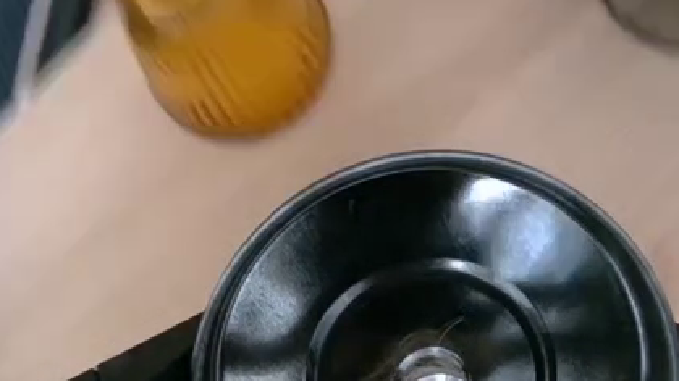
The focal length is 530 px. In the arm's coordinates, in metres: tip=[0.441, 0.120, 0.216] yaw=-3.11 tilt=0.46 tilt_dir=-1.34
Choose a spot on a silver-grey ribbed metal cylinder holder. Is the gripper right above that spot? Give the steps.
Silver-grey ribbed metal cylinder holder: pixel (430, 351)
Where the gripper would land: (426, 331)
Offset right in the image ≈ 0.001 m
Offset up in the image ≈ 0.000 m
Image right, in the arm's axes = (cos(yaw), sin(yaw)) = (cos(-3.11), sin(-3.11)) = (-1.000, -0.032)
Image up, in the arm's axes = (-sin(yaw), cos(yaw)) = (0.032, -1.000)
Move = offset right · image right + offset up · image up = 0.001 · (-1.000, -0.032) + 0.000 · (0.032, -1.000) = (-0.001, 0.000) m
New position = tip + move = (0.441, 0.120) + (-0.001, 0.000) = (0.440, 0.120) m
Distance to move = √((-0.001)² + 0.000²) = 0.001 m
Lined up (within 0.02 m)? 0.001 < 0.02, so yes
